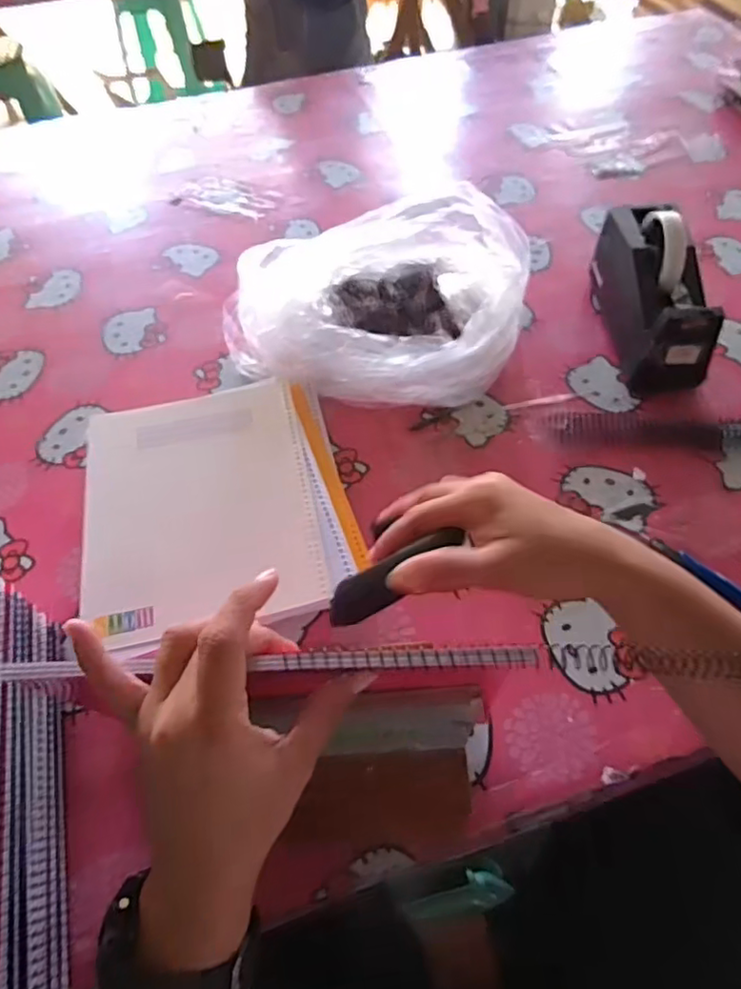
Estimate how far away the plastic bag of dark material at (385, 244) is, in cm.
66.0
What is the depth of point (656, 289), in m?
0.607
